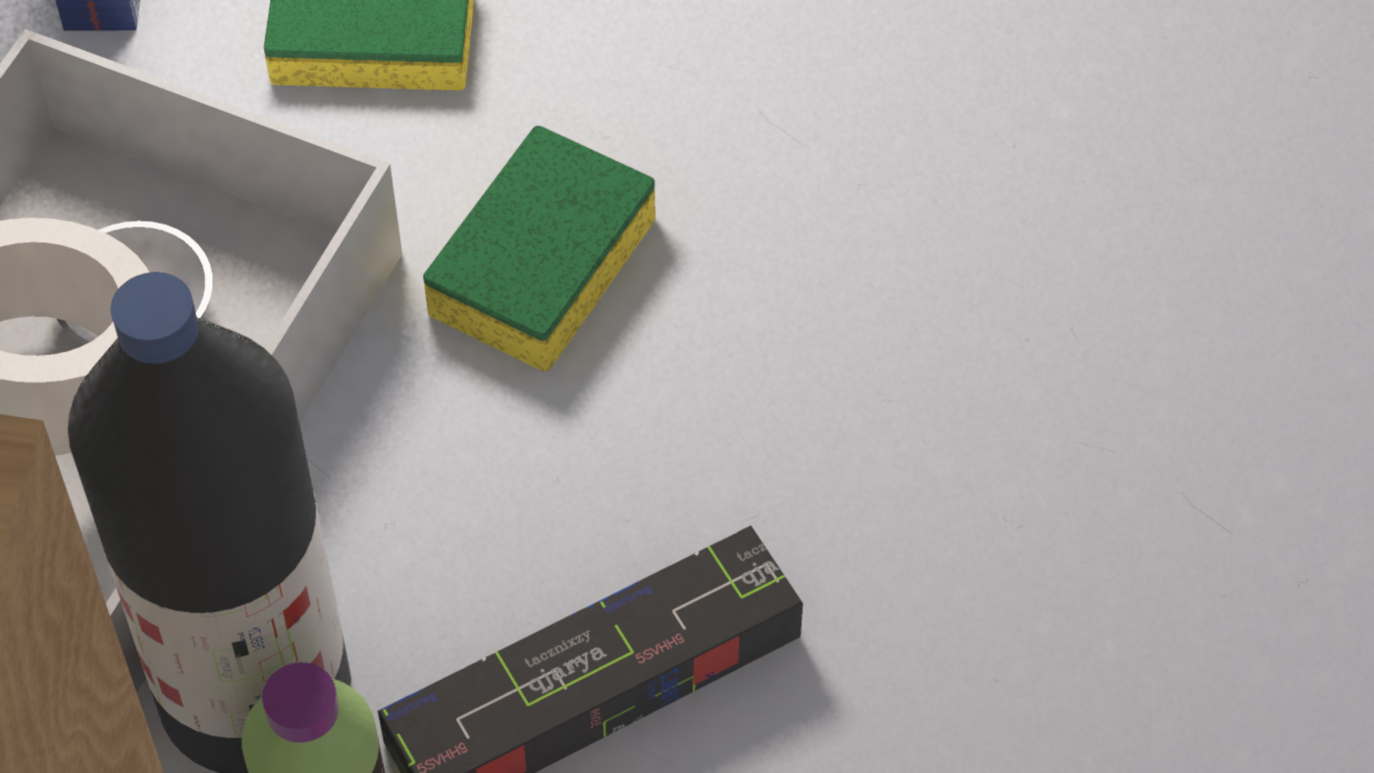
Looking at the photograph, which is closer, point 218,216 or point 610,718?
point 610,718

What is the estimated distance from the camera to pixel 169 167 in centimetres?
150.3

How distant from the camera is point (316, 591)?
1247 millimetres

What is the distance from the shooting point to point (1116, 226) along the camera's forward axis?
149.3 centimetres

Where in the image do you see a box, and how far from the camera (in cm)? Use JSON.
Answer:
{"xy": [600, 666], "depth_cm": 132.3}

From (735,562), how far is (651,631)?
0.169 ft

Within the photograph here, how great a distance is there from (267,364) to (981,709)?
0.385 meters

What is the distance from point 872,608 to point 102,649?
0.567m

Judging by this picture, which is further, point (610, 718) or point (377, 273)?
point (377, 273)

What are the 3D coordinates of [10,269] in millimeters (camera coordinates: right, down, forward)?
(-317, -55, 1400)

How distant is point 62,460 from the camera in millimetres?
1416

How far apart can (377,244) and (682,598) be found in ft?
0.797

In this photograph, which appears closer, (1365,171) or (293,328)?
(293,328)

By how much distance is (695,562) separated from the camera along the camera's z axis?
4.434ft

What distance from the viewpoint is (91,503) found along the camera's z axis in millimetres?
1164

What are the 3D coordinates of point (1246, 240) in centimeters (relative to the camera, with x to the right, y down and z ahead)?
(27.9, -7.2, 148.9)

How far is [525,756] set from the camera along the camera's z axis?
4.310 feet

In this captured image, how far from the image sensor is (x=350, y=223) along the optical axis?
1401 mm
